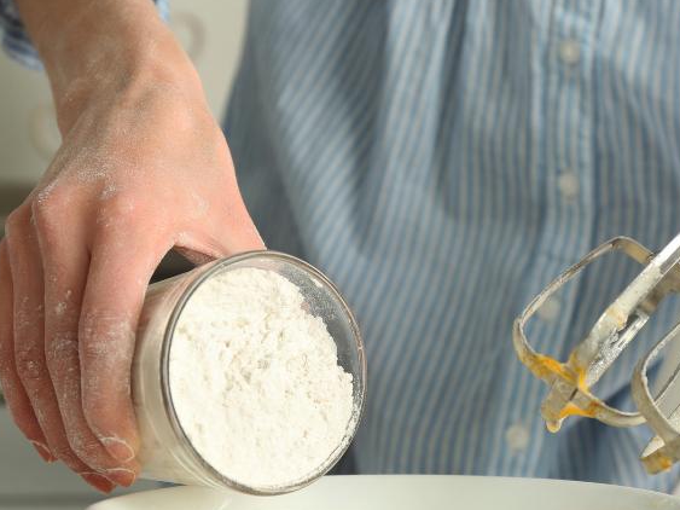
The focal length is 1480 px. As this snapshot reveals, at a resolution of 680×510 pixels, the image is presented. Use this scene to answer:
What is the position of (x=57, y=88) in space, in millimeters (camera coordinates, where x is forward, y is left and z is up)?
(731, 140, 82)

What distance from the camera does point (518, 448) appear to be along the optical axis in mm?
968

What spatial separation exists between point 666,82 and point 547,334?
0.18m

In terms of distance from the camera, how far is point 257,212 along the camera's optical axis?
3.43ft

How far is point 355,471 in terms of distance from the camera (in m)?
1.06

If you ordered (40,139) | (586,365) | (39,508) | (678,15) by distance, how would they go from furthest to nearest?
(40,139)
(39,508)
(678,15)
(586,365)

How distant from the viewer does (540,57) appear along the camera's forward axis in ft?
3.11

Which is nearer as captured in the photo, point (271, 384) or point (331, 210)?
point (271, 384)

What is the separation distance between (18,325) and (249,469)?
4.4 inches

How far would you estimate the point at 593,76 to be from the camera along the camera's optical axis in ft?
3.12

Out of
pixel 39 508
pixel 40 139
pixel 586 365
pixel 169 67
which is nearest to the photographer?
pixel 586 365

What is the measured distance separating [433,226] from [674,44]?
0.19m

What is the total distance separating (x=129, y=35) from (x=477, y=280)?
0.37 m

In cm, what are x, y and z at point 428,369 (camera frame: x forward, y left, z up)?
(100, -6, -8)

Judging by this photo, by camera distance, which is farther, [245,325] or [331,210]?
[331,210]

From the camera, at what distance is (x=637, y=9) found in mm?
942

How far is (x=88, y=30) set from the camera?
2.33 feet

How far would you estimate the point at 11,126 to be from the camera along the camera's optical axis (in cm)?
184

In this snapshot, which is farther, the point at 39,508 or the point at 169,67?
the point at 39,508

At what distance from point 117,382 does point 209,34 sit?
1.34 meters

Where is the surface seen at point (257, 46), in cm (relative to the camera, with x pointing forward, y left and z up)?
(104, 6, 15)

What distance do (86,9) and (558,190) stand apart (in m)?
0.36

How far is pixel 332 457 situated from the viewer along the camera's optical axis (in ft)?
1.82
